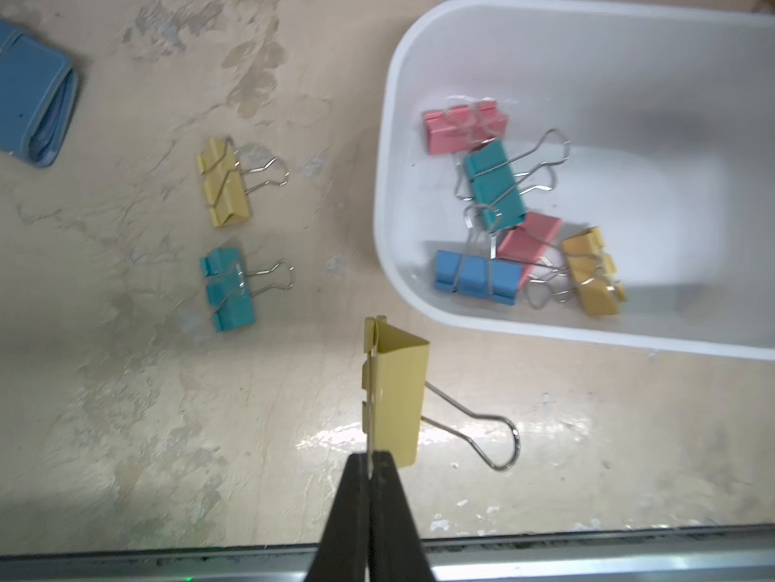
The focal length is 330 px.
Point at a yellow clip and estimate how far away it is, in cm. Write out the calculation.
Location: (593, 268)
Edge pixels: (574, 282), (615, 266)
Apparent size = √((615 − 574)² + (282 − 266)²) = 44 px
Physical size ≈ 2.9 cm
Distance from the camera = focal length × physical size / apparent size = 330 × 2.9 / 44 = 21.8 cm
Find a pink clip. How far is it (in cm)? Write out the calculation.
Location: (483, 122)
Edge pixels: (427, 134), (508, 118)
Apparent size = √((508 − 427)² + (134 − 118)²) = 83 px
Physical size ≈ 5.6 cm
Distance from the camera = focal length × physical size / apparent size = 330 × 5.6 / 83 = 22.3 cm
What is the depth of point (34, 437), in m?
0.223
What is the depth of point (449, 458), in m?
0.220
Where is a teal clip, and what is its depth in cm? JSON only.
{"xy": [230, 296], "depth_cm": 21.5}
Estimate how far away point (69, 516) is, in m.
0.221
